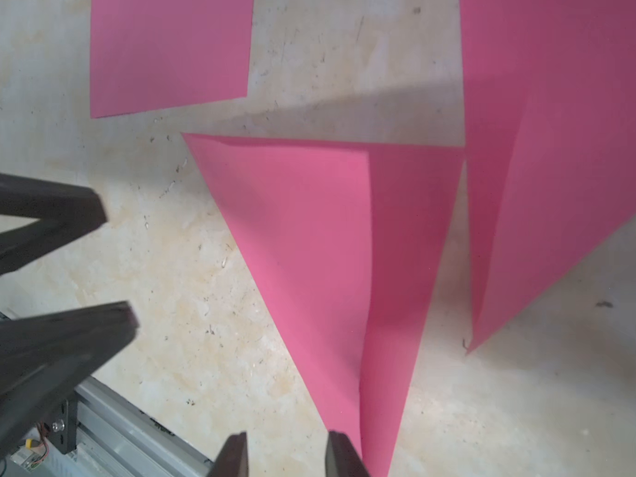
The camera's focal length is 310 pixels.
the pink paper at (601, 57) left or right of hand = Right.
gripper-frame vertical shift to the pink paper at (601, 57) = Up by 10.0 centimetres.
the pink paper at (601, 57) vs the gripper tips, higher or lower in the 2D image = Higher.
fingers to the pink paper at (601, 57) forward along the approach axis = 7.4 centimetres.
